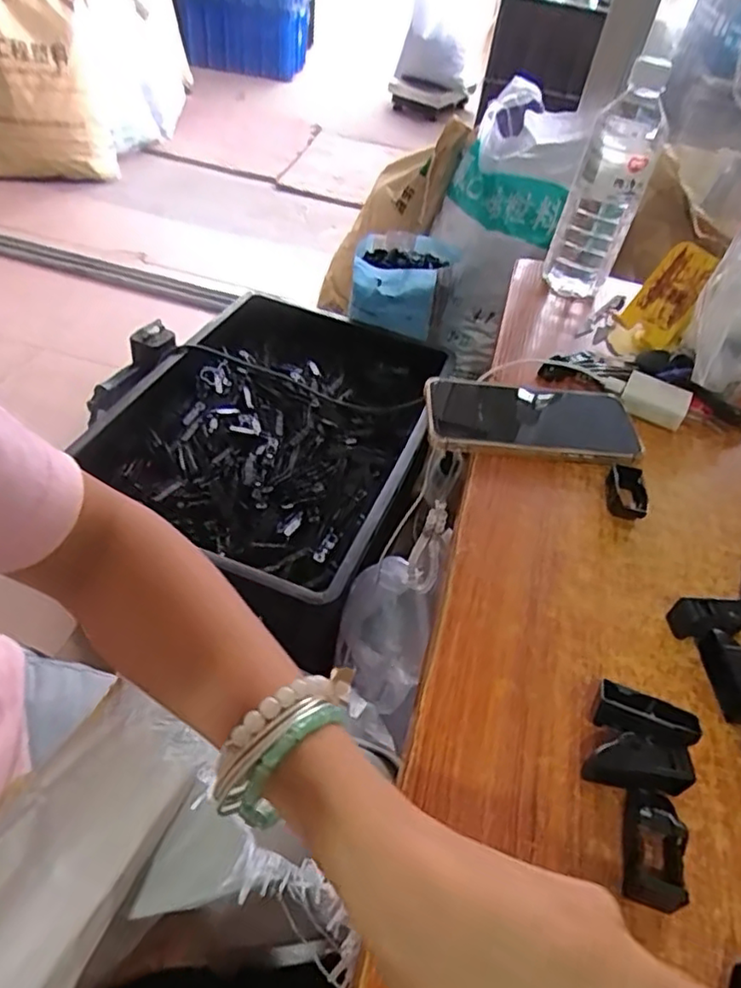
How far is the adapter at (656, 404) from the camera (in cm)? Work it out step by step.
Endpoints: (623, 389), (687, 414)
Physical span ≈ 5.9 cm
Span in pixels = √((687 − 623)² + (414 − 389)²) = 69 px
Focal length ≈ 630 px
Depth = focal length × physical span ÷ span in pixels = 630 × 5.9 ÷ 69 = 53.9 cm
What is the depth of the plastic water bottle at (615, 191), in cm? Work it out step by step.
Endpoints: (659, 58), (564, 297)
Physical span ≈ 25.4 cm
Span in pixels = √((659 − 564)² + (297 − 58)²) = 257 px
Depth = focal length × physical span ÷ span in pixels = 630 × 25.4 ÷ 257 = 62.3 cm
